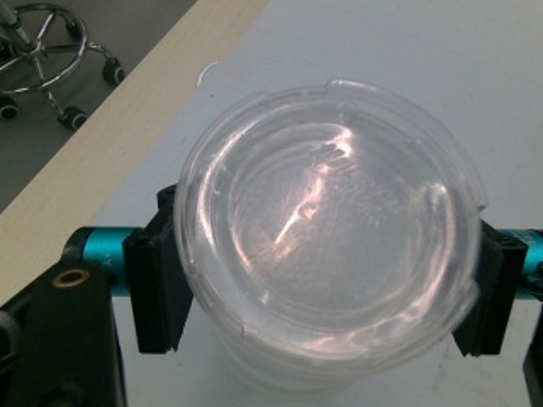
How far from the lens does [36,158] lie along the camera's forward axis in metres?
1.044

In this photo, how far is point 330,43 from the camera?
1.041 feet

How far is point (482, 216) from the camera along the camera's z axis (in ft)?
0.836

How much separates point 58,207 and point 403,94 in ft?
0.932

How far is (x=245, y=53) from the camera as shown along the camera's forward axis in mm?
313

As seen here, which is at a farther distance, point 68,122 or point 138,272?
point 68,122

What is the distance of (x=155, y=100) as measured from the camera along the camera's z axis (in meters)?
0.321

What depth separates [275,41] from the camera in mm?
318

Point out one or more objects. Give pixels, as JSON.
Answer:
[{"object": "clear lidded cup", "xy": [330, 228]}]

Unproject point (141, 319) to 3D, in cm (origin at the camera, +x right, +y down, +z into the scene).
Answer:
(-2.9, 2.6, 8.1)

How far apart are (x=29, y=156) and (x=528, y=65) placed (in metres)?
1.168

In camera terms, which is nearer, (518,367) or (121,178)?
(518,367)

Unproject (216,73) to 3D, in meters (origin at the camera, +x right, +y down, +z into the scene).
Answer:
(-0.045, -0.107, 0.304)

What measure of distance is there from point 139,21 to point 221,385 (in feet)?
4.294

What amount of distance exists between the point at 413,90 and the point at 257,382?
246 millimetres

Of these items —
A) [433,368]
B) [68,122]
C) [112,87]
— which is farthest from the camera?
[112,87]

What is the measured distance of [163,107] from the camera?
319mm

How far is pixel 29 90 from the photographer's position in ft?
3.195
